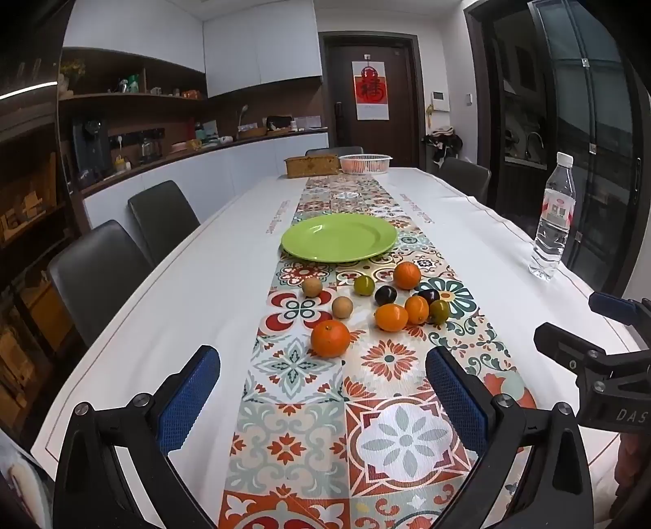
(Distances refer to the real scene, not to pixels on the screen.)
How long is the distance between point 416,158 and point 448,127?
51.1 centimetres

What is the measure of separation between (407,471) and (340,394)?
96mm

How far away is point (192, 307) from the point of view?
1.140 ft

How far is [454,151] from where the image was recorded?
186.5 centimetres

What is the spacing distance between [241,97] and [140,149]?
113.7 cm

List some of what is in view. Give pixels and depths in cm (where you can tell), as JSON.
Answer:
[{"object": "wicker box", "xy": [311, 166], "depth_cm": 112.5}, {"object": "green plate", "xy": [340, 237], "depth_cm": 48.9}, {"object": "patterned table runner", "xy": [334, 427], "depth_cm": 18.5}, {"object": "white basket", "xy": [365, 163], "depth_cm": 108.5}, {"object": "water bottle", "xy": [554, 218]}]

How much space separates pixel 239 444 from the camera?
173 mm

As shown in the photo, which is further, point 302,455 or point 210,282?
point 210,282

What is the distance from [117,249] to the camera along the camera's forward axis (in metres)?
0.66

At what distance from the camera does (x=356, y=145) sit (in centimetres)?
229.9

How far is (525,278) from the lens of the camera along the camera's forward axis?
0.33 meters

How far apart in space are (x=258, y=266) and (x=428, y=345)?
12.13 inches

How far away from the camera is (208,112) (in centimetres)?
190.5

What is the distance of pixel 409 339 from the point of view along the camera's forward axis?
26.1 cm

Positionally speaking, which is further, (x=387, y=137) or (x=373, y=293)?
(x=387, y=137)

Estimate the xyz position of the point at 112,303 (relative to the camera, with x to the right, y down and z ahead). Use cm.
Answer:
(-68.3, 8.9, 59.9)

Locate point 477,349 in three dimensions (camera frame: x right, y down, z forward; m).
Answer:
(0.173, 0.082, 0.233)

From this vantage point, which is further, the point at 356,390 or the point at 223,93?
the point at 223,93
